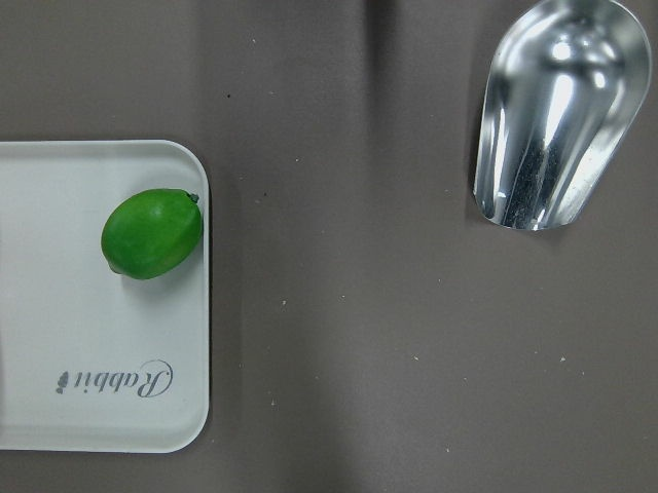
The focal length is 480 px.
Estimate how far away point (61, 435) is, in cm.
35.1
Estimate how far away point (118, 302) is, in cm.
35.0
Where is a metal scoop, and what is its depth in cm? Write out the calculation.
Location: (570, 74)
Edges: (484, 102), (629, 124)
Apparent size = √((629 − 484)² + (124 − 102)²) = 147 px
True size ≈ 9.3 cm
Distance = focal length × true size ÷ apparent size = 480 × 9.3 ÷ 147 = 30.4 cm
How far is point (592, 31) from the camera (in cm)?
29.7
